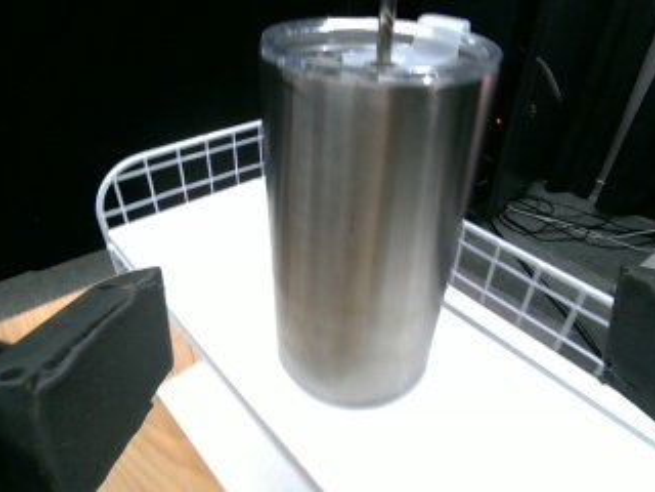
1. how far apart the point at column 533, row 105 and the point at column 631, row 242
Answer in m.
0.72 m
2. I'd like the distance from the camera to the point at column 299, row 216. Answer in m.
0.16 m
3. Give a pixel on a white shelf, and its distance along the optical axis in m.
column 529, row 431, 0.21 m
